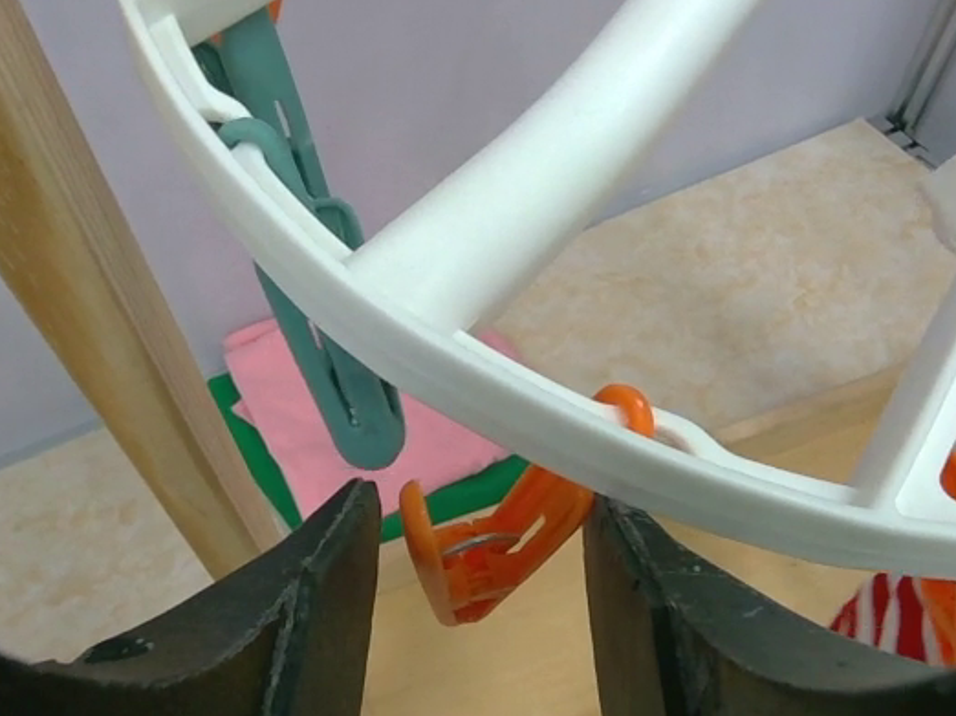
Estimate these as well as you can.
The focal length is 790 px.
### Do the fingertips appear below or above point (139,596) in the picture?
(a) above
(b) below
a

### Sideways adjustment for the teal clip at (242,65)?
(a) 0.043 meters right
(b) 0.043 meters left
b

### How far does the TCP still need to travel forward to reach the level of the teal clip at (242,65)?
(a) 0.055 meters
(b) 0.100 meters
a

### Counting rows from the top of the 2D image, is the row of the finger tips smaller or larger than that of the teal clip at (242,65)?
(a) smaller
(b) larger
b

